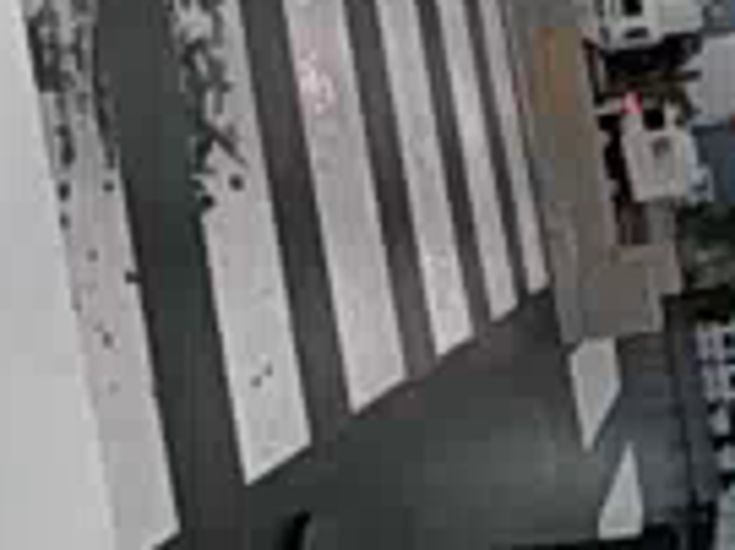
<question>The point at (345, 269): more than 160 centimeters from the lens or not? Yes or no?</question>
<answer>Yes</answer>
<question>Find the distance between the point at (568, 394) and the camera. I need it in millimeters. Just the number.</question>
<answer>6631</answer>
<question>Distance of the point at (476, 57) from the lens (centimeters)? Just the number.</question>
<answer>569.0</answer>
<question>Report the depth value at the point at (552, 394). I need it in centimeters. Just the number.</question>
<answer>616.5</answer>
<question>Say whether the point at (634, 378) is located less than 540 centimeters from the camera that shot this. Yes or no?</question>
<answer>No</answer>
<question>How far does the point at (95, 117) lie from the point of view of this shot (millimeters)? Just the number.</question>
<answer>2268</answer>
